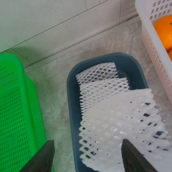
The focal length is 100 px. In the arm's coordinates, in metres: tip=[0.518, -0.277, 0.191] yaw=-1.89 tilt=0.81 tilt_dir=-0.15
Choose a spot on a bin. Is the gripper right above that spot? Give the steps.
Bin: at (72, 99)
Spot straight below the gripper: (101, 128)
Error right in the picture ≈ -0.058 m
Error up in the picture ≈ 0.060 m
Picture right, in the arm's axes = (cos(yaw), sin(yaw)) = (cos(-1.89), sin(-1.89)) = (-0.314, -0.949)
Picture up, in the arm's axes = (-sin(yaw), cos(yaw)) = (0.949, -0.314)
Move = error right × picture right + error up × picture up = -0.058 × (-0.314, -0.949) + 0.060 × (0.949, -0.314) = (0.075, 0.036) m
Goal = tip + move = (0.518, -0.277) + (0.075, 0.036) = (0.593, -0.241) m
Distance to move = √(0.075² + 0.036²) = 0.083 m
Lined up (within 0.02 m)? 0.083 ≥ 0.02, so no
